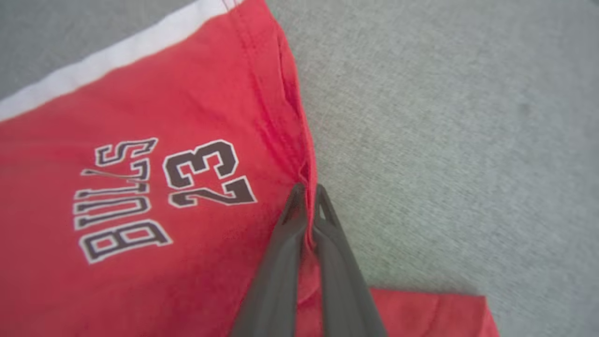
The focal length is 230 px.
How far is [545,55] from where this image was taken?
4.62 inches

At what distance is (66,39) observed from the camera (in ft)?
0.375

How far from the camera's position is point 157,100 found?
0.338ft

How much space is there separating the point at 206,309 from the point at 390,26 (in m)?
0.156

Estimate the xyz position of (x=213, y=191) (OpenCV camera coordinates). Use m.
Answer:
(-0.037, 0.011, 0.098)

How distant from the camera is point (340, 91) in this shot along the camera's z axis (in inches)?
4.41

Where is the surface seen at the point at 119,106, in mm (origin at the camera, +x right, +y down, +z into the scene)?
(-82, -27, 103)

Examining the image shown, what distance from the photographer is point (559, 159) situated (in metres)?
0.111

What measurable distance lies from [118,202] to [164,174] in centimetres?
2.2

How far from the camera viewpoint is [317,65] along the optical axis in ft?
0.371

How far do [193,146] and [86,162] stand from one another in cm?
4.7

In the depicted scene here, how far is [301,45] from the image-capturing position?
114mm

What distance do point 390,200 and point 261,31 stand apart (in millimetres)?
98

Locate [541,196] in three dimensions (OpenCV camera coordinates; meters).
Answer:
(0.118, 0.015, 0.109)

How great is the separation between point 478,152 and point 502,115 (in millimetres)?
23

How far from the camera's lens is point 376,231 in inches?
4.21

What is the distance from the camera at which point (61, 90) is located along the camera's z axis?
10.7 centimetres
